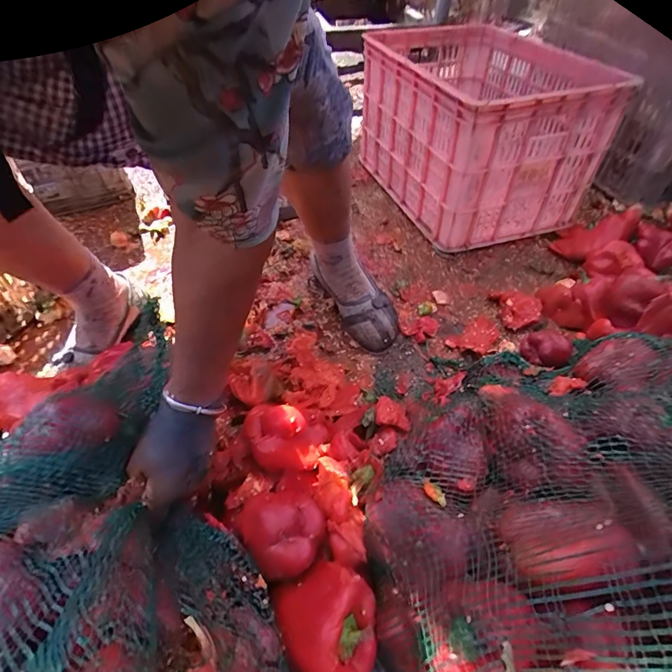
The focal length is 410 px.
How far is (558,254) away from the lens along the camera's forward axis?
858 mm

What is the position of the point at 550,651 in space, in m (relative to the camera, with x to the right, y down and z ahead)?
(0.133, 0.195, 0.254)

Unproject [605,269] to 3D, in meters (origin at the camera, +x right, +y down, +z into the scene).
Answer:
(0.526, -0.130, 0.803)

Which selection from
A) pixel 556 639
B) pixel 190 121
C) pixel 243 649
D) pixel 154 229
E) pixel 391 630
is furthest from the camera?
pixel 154 229

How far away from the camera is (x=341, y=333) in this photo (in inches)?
27.66

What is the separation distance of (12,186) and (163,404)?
243mm

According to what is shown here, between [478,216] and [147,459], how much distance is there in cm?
72.4

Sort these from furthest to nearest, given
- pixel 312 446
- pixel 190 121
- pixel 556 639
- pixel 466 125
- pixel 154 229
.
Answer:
pixel 154 229 → pixel 466 125 → pixel 312 446 → pixel 556 639 → pixel 190 121

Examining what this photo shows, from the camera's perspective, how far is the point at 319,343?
2.262 ft

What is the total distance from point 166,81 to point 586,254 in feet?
2.71

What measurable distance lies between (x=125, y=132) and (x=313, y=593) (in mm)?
477

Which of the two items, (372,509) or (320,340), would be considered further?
(320,340)

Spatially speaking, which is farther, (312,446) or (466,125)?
(466,125)

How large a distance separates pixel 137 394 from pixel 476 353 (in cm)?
49.0

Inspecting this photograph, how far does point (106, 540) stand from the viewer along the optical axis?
328 millimetres

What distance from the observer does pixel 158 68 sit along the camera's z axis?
192 mm

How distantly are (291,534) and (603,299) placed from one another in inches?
24.56

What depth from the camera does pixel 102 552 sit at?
0.32 metres

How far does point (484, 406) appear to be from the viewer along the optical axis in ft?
1.43

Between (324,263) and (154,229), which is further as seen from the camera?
(154,229)

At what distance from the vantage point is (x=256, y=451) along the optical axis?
0.46 m

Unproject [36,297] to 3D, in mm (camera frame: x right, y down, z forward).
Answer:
(-525, -68, 723)

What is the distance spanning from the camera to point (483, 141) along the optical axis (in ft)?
2.28
